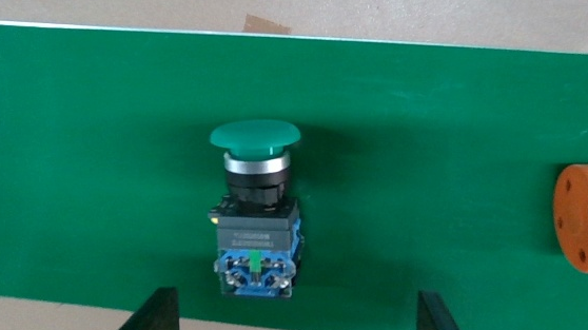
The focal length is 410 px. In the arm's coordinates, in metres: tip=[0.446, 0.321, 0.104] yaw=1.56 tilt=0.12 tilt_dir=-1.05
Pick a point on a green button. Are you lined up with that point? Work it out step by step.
Green button: pixel (254, 208)
Going straight down, the gripper lands at: (314, 257)
Gap right in the picture ≈ -0.021 m
Gap up in the picture ≈ 0.035 m
Picture right, in the arm's axes = (cos(yaw), sin(yaw)) = (cos(1.56), sin(1.56)) = (0.011, 1.000)
Picture up, in the arm's axes = (-sin(yaw), cos(yaw)) = (-1.000, 0.011)
Move = gap right × picture right + gap up × picture up = -0.021 × (0.011, 1.000) + 0.035 × (-1.000, 0.011) = (-0.035, -0.021) m
Target = tip + move = (0.446, 0.321) + (-0.035, -0.021) = (0.411, 0.300) m
Length of the move = √((-0.035)² + (-0.021)²) = 0.041 m
Lined up (within 0.02 m)? 0.041 ≥ 0.02, so no
